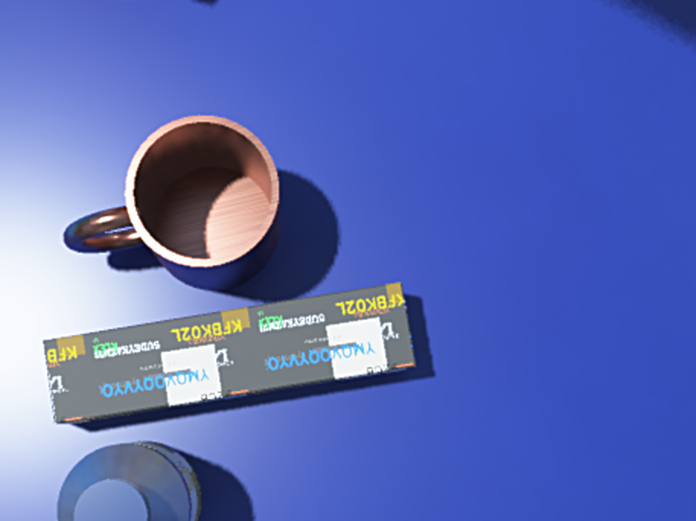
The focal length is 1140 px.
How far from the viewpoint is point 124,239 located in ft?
1.839

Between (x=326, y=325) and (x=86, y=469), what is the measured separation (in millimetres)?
136

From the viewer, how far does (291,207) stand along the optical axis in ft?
1.951

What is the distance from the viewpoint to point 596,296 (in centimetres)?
59.7

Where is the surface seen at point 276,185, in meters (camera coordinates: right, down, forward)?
(-0.032, -0.033, 0.503)

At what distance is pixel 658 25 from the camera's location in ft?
2.034

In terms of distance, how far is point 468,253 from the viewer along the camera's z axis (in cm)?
59.7

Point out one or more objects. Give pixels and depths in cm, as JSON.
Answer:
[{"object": "mug", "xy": [194, 204], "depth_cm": 58.8}, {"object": "box", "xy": [229, 354], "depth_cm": 54.2}, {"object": "bottle", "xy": [128, 508], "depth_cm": 45.2}]

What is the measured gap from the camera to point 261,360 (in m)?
0.542

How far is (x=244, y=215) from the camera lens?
0.589 meters

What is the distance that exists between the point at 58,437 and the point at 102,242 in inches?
4.12

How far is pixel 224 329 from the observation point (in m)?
0.543

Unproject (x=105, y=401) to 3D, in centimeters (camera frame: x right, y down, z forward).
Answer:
(-11.6, 6.7, 53.5)

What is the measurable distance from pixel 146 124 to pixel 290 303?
13.1 cm
